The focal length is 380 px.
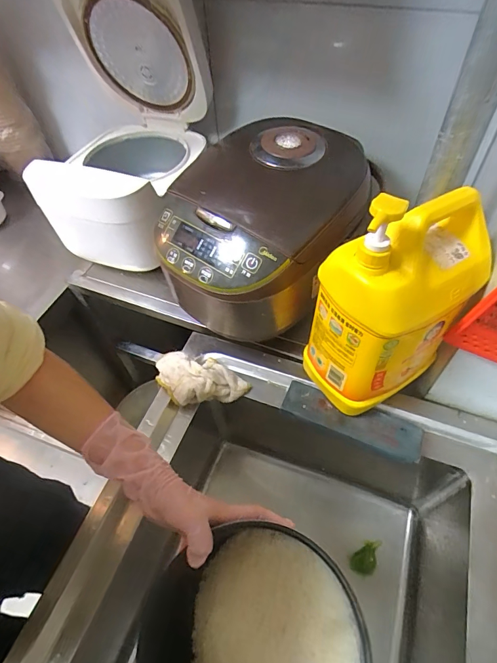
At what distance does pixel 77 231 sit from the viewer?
68.1 cm

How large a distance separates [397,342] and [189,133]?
0.644 m

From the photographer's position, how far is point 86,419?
0.394 m

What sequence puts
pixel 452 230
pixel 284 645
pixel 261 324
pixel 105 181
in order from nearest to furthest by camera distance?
pixel 284 645
pixel 452 230
pixel 261 324
pixel 105 181

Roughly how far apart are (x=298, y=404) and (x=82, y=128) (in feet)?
3.024

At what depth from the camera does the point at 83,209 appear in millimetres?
634

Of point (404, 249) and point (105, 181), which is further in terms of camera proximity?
point (105, 181)

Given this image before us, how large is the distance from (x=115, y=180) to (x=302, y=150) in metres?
0.306

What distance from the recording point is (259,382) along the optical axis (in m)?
0.623

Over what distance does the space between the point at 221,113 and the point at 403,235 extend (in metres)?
0.583

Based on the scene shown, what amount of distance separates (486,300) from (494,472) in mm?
279

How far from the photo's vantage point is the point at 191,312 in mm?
589

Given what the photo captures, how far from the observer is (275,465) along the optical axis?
2.547 feet

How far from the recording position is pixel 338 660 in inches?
13.53

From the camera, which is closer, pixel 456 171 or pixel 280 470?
pixel 456 171

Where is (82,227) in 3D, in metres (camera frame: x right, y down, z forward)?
(-0.291, -0.183, 0.667)

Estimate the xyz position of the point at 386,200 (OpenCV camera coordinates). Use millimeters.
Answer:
(127, -120, 343)

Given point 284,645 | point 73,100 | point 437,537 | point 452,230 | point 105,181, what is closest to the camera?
point 284,645

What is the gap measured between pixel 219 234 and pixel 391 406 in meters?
0.372

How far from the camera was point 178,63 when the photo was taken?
683 mm

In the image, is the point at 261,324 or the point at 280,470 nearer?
the point at 261,324

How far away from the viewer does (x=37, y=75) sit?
0.947 meters

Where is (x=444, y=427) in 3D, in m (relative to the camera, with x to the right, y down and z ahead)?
(0.299, 0.146, 0.570)
